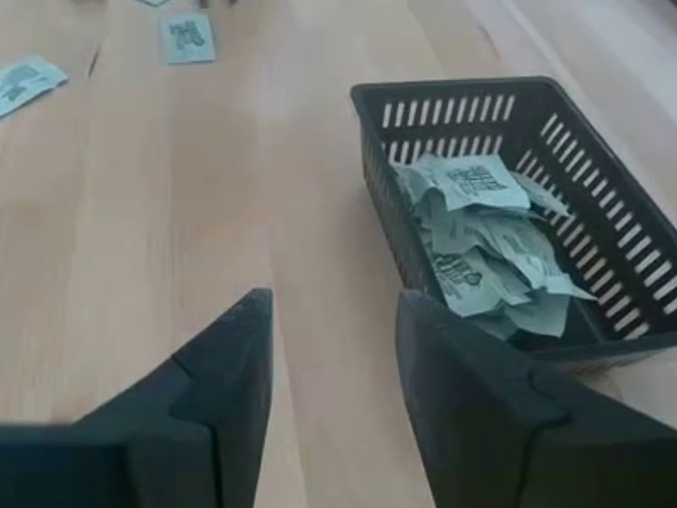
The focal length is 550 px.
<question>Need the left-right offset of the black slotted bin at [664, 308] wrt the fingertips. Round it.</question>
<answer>right 14 centimeters</answer>
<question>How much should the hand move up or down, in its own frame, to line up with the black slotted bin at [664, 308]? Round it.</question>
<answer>down 5 centimeters</answer>
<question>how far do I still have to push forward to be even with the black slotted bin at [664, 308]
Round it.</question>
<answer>10 centimeters</answer>
